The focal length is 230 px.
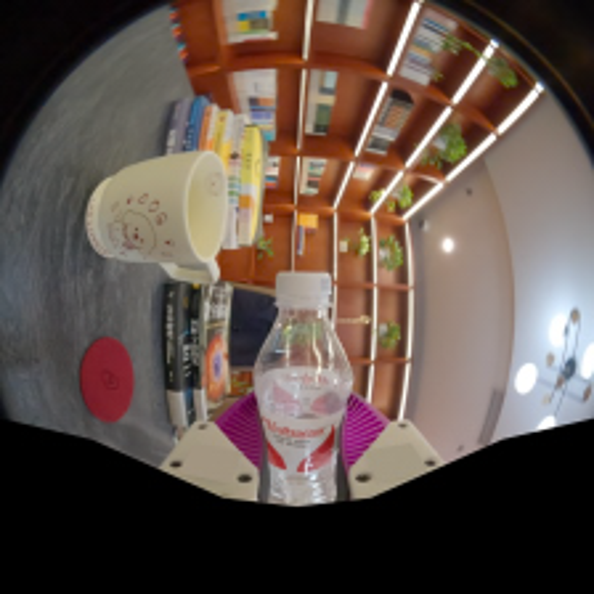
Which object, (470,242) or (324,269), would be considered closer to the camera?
(470,242)

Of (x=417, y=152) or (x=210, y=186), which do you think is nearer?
(x=210, y=186)

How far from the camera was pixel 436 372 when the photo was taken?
194.8 centimetres

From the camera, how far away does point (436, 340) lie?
6.644ft

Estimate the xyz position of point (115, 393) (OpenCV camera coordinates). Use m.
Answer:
(-0.185, 0.099, 0.161)

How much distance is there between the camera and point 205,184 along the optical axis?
0.575 ft

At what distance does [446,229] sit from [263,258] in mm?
1952

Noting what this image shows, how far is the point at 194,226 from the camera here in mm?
185

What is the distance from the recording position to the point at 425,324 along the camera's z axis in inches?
88.41

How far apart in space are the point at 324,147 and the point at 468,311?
1.794m

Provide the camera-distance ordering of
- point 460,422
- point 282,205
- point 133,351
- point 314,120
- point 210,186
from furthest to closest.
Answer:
1. point 282,205
2. point 460,422
3. point 314,120
4. point 133,351
5. point 210,186

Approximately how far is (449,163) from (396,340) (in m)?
1.855

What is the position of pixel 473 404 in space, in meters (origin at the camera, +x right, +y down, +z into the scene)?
(1.458, 0.898, 1.323)

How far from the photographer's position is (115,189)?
113 mm

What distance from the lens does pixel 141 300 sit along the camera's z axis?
0.750 feet

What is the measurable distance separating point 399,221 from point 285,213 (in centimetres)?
131.6

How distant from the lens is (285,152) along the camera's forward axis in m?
1.466

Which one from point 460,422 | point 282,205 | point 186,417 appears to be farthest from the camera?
point 282,205

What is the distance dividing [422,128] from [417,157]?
0.852 feet

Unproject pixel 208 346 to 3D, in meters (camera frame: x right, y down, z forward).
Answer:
(-0.144, 0.080, 0.350)

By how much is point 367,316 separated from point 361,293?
263 mm

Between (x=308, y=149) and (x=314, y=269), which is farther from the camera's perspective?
(x=314, y=269)

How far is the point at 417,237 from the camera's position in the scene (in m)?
2.387
